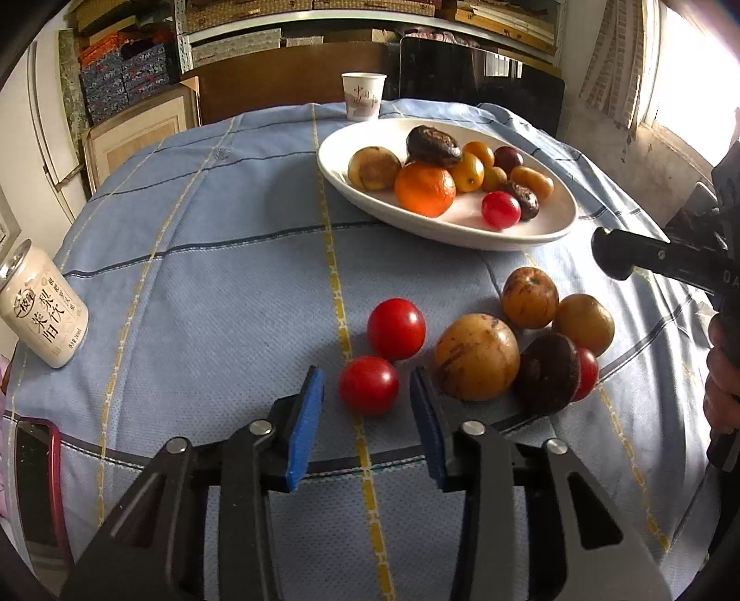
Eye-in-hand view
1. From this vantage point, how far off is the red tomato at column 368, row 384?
11.7 cm
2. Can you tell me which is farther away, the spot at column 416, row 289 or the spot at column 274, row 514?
the spot at column 416, row 289
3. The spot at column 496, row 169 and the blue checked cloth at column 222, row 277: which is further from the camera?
the spot at column 496, row 169
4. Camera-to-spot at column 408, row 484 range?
10.8 cm
